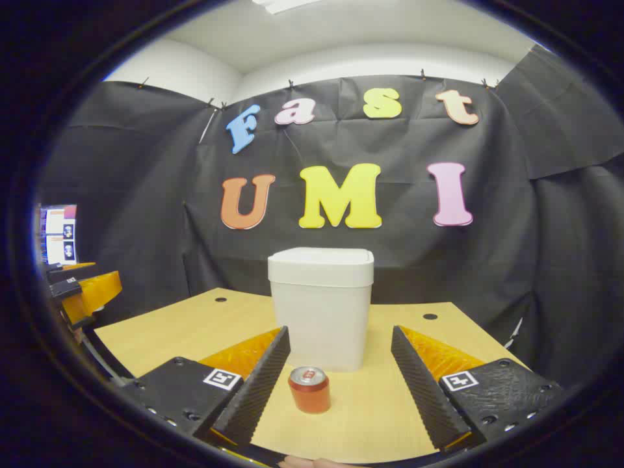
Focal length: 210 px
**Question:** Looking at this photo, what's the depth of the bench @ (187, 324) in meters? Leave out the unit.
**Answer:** 0.54

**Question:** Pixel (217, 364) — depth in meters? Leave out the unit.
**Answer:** 0.08

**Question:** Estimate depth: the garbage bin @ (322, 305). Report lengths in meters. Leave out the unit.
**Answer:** 0.35

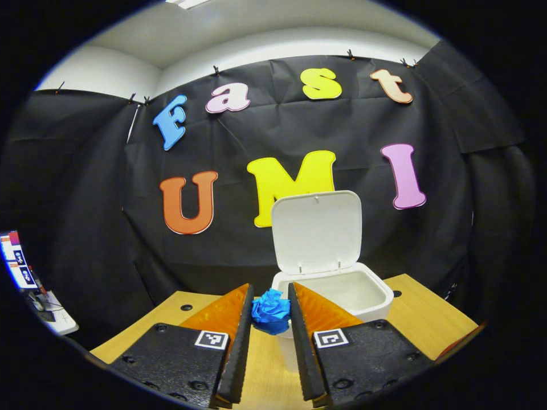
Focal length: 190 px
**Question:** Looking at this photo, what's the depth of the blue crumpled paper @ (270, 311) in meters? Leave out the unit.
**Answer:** 0.10

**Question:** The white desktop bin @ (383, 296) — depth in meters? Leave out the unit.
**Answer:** 0.21

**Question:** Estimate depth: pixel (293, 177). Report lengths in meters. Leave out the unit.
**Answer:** 0.66

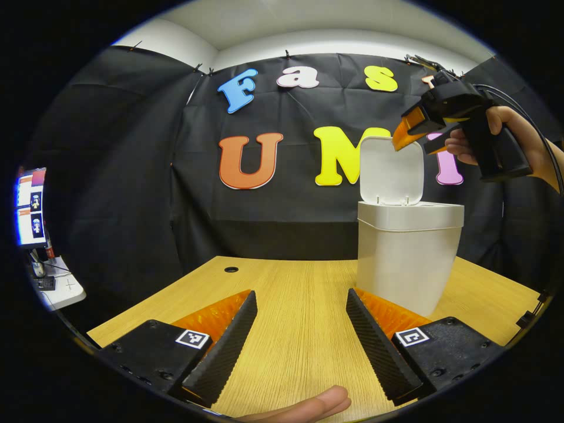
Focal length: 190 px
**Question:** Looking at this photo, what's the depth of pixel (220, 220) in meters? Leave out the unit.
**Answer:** 0.78

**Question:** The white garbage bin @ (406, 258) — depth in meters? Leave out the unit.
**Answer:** 0.24

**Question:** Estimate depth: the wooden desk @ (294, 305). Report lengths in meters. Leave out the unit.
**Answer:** 0.38

